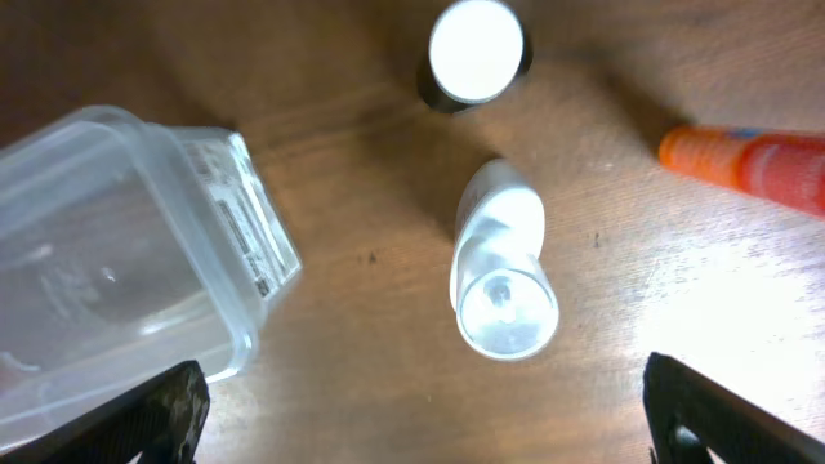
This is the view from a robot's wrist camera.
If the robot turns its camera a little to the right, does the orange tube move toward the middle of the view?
yes

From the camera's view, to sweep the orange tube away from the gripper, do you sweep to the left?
no

